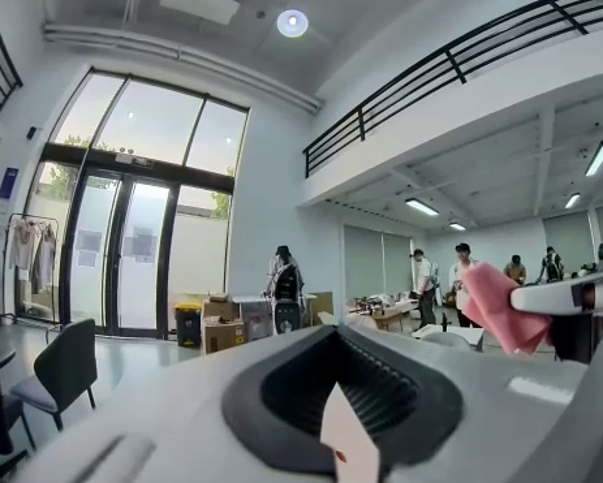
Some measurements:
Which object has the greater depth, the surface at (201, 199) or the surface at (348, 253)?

the surface at (348, 253)

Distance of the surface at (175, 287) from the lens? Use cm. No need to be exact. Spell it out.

two hundred sixty-nine centimetres

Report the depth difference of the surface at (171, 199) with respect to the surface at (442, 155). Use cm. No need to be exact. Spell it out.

seventy-eight centimetres

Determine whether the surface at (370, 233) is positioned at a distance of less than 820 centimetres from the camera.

yep

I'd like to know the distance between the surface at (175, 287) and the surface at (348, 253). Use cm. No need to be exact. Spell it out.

three hundred twenty-one centimetres

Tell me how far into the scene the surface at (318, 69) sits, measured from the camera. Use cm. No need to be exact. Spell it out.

three hundred thirty-three centimetres

